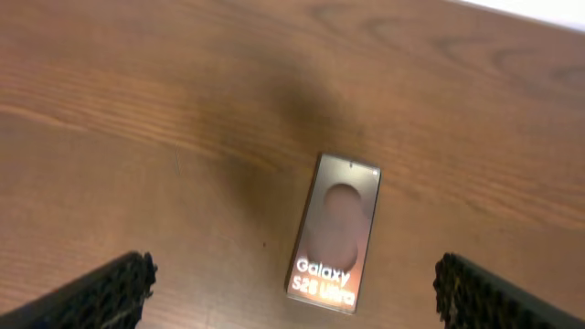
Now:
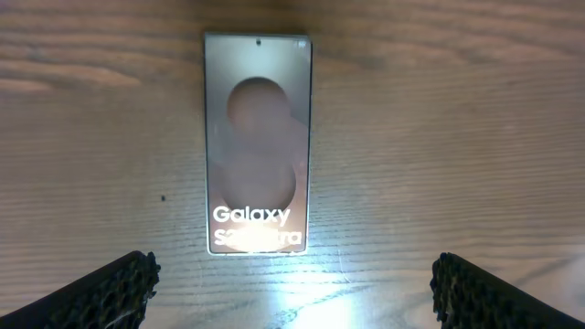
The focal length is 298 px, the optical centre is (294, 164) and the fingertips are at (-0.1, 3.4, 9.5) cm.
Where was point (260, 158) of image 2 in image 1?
[336, 233]
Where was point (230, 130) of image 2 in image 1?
[323, 210]
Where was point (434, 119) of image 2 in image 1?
[450, 240]
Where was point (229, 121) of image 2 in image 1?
[324, 205]
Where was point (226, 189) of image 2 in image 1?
[310, 248]
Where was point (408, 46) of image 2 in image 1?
[435, 190]
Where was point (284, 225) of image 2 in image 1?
[344, 286]
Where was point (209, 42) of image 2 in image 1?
[323, 158]
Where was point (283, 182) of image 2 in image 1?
[349, 253]
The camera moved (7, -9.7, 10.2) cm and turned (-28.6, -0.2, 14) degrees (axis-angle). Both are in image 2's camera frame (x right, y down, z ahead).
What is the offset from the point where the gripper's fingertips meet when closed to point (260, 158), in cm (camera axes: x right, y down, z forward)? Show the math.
Same point in image 1: (336, 233)
Lens distortion: small
With the camera's turn undone = (336, 233) rotated by (28.6, 0.2, -14) degrees = (335, 70)
Shift in y = 70 - 158 = -88 px
Pixels from centre = 70 - 164 = -94 px
Depth = (focal length * move down - pixels from centre * move ahead) / shift = (298 * (-9.7) - (-94) * 10.2) / (-88) = (-2890.6 - (-958.8)) / (-88) = -1931.8 / (-88) = 22.0 cm
Right of the camera = (x - centre x) * depth / focal length = (260 - 294) * 22.0 / 298 = -2.5 cm
Down from the camera = (y - centre y) * depth / focal length = (158 - 164) * 22.0 / 298 = -0.4 cm
Offset = (right, down, depth) - fingertips = (-2.5, -0.4, 22.0) - (-0.1, 3.4, 9.5) = (-2.4, -3.8, 12.5) cm
Is that point where the fingertips would close? no
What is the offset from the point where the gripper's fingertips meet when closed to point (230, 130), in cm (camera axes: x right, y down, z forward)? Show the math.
Same point in image 1: (323, 210)
Lens distortion: small
With the camera's turn undone = (323, 210) rotated by (28.6, 0.2, -14) degrees = (317, 49)
Shift in x = 317 - 230 = 87 px
Pixels from centre = 317 - 294 = 23 px
Depth = (focal length * move right - pixels from centre * move ahead) / shift = (298 * 7 - 23 * 10.2) / 87 = (2086 - 234.6) / 87 = 1851.4 / 87 = 21.3 cm
Right of the camera = (x - centre x) * depth / focal length = (230 - 294) * 21.3 / 298 = -4.6 cm
Down from the camera = (y - centre y) * depth / focal length = (130 - 164) * 21.3 / 298 = -2.4 cm
Offset = (right, down, depth) - fingertips = (-4.6, -2.4, 21.3) - (-0.1, 3.4, 9.5) = (-4.5, -5.8, 11.8) cm
Is that point where the fingertips would close? no
